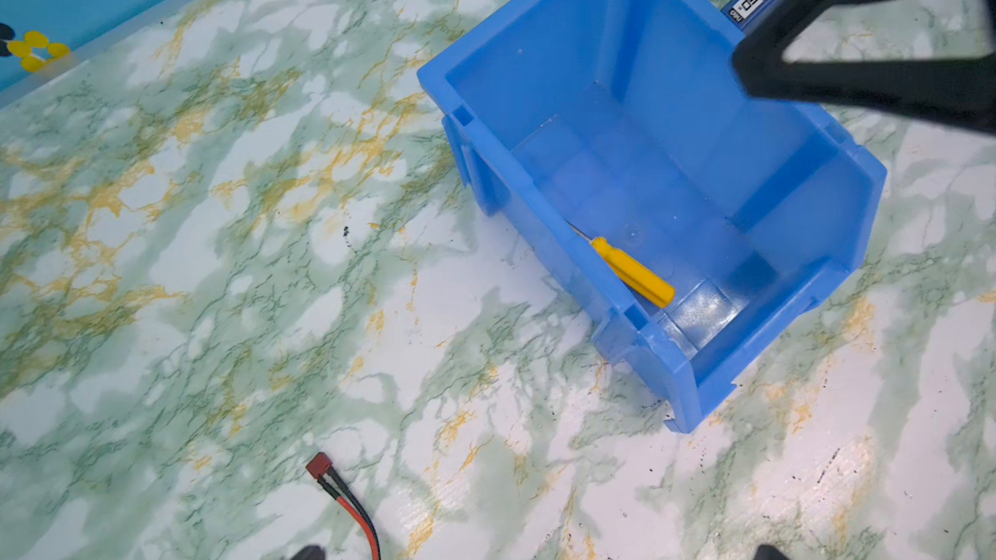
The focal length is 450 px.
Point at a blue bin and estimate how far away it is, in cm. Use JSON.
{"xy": [607, 132], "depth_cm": 35.6}
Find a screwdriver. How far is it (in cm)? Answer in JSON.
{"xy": [634, 267], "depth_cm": 31.5}
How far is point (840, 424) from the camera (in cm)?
31.6
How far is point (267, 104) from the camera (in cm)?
36.3
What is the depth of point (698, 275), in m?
0.33
